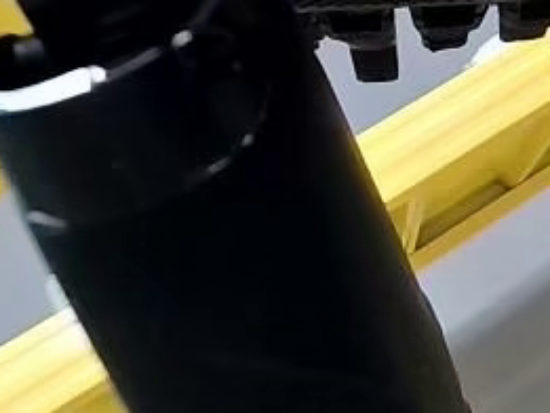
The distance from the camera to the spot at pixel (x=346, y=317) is 6.6 centimetres.
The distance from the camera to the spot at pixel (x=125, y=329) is 6.6 centimetres.
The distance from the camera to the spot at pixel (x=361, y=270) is 6.7 centimetres.
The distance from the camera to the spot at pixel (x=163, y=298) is 6.4 centimetres.
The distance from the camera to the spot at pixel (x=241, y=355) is 6.5 centimetres.
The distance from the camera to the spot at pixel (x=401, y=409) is 7.2 centimetres.
